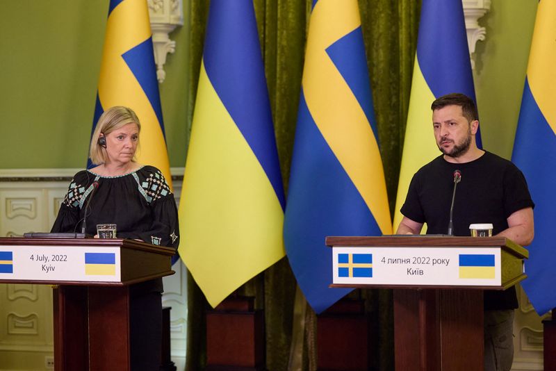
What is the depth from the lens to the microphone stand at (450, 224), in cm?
486.7
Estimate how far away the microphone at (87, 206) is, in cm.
547.3
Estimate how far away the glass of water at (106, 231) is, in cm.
490.2
